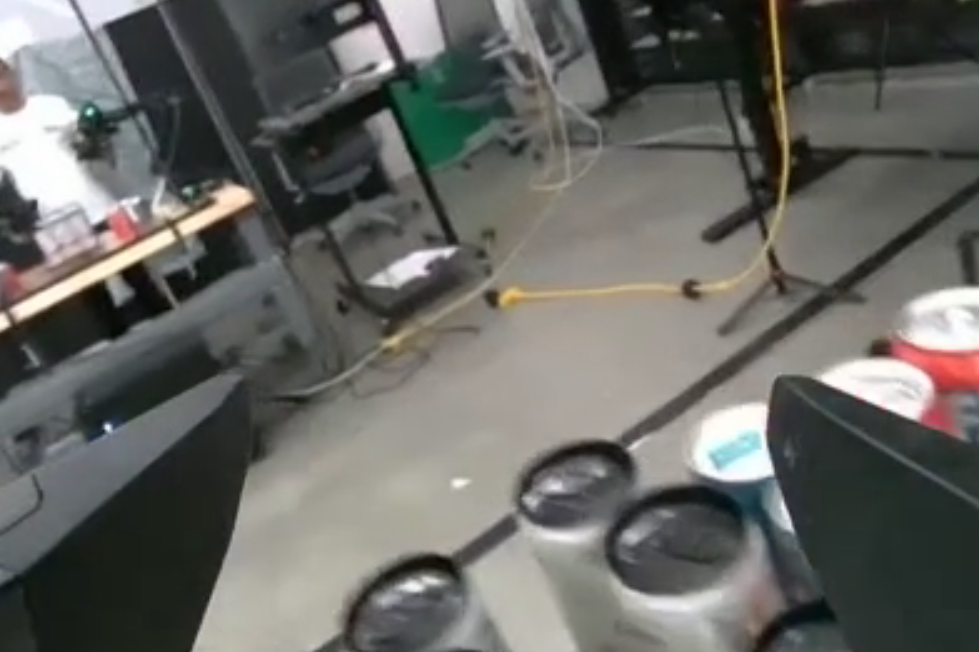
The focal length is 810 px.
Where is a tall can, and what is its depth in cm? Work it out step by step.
Pixel: (413, 613)
Edge pixels: (342, 617), (496, 628)
Apparent size = sqrt((496 - 342)**2 + (628 - 617)**2) = 154 px
Real size ~ 6.1 cm
Depth = focal length * real size / apparent size = 810 * 6.1 / 154 = 32.1 cm
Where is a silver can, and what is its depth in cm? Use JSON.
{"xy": [817, 650], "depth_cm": 22.3}
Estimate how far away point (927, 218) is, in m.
2.44
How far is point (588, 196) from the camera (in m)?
3.88
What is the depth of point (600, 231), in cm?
344.2
